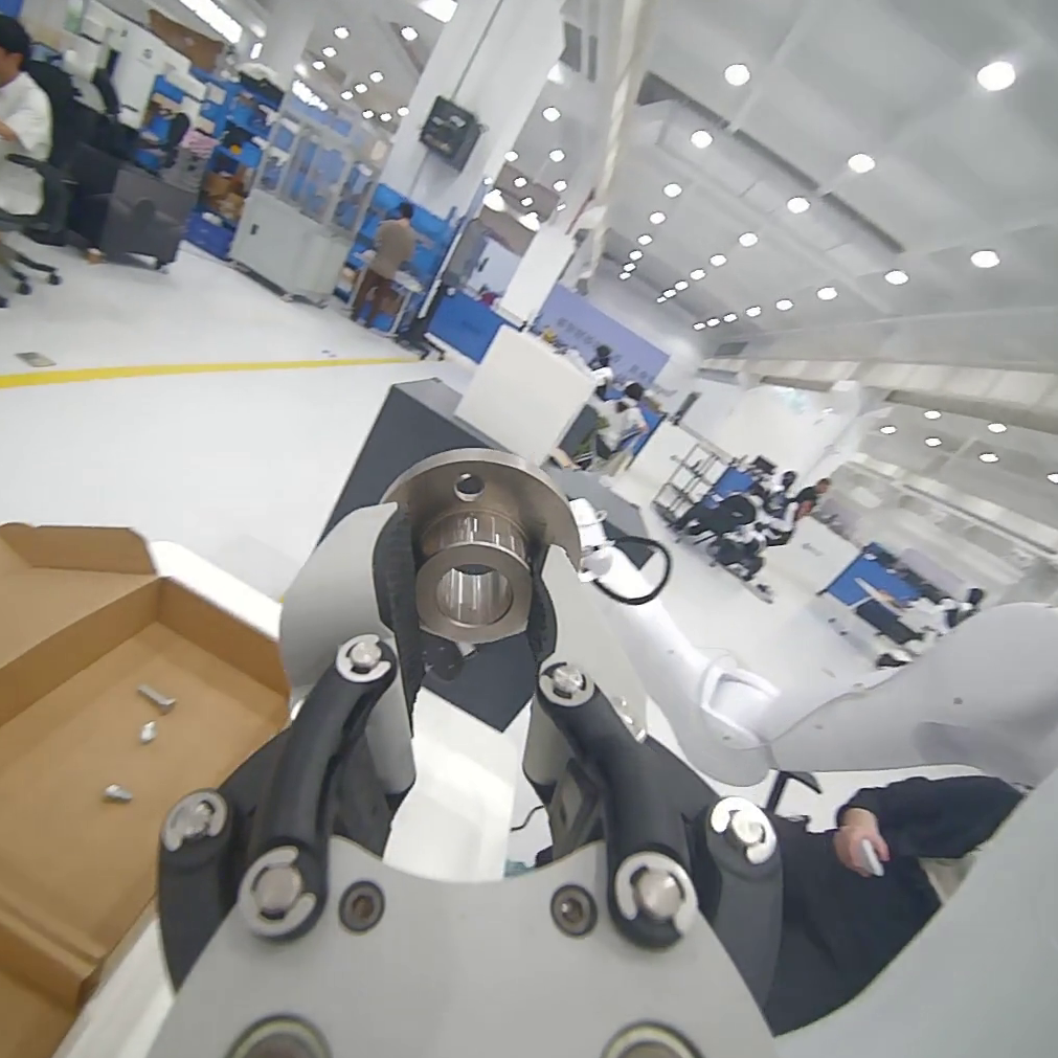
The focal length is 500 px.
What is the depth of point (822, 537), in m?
5.867
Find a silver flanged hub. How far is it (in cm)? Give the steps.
Pixel: (487, 512)
Opposite edges: (460, 450), (517, 633)
Size in the image = √((517 - 460)² + (633 - 450)²) = 192 px
Physical size ≈ 5.3 cm
Distance = focal length · physical size / size in the image = 500 · 5.3 / 192 = 13.8 cm
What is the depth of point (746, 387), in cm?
667.8
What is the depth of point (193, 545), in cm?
183.7
